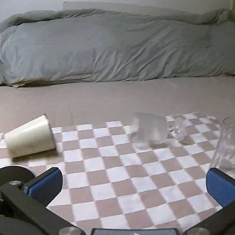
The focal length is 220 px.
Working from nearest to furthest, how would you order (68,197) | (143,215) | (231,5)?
(143,215)
(68,197)
(231,5)

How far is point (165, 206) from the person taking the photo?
356 mm

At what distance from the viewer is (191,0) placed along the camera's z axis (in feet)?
4.823

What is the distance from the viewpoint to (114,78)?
1.143 metres

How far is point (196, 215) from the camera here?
0.336m

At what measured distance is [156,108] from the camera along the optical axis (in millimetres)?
890

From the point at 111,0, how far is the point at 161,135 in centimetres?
119.5

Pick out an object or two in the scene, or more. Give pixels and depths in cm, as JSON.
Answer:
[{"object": "tipped cup", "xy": [30, 136], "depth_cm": 43.5}, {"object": "checkered cloth", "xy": [123, 168], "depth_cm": 44.4}]

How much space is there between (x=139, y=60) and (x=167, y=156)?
0.806 meters

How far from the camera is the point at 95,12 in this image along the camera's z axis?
4.287 feet

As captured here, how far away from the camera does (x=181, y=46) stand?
4.196ft

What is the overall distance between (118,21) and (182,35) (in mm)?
432

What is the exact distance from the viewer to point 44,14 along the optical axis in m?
1.189

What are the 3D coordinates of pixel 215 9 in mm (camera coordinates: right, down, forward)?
(813, -923, 1550)

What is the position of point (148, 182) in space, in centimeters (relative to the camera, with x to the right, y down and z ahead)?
(6.0, 12.7, 41.2)

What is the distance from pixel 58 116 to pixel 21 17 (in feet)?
2.572

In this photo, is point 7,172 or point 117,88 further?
point 117,88

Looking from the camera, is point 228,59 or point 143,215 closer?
point 143,215
